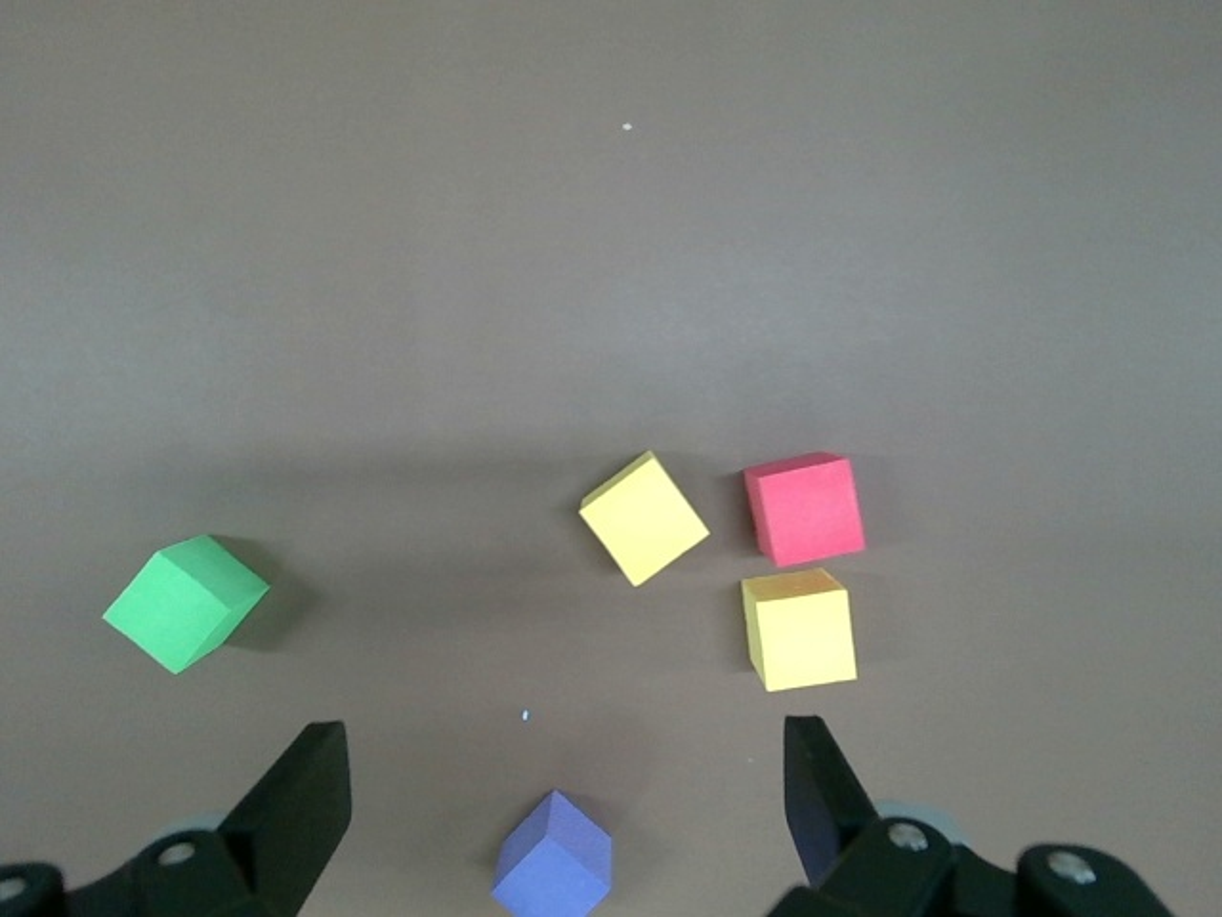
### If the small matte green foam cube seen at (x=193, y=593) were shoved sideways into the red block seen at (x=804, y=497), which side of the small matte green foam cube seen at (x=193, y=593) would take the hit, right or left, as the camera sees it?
right

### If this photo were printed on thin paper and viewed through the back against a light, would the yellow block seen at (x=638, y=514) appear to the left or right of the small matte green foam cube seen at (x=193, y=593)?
left

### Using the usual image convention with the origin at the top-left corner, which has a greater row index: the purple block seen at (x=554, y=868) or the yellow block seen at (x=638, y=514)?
the purple block

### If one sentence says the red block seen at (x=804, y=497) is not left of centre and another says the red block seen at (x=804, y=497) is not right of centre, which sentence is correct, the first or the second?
the first

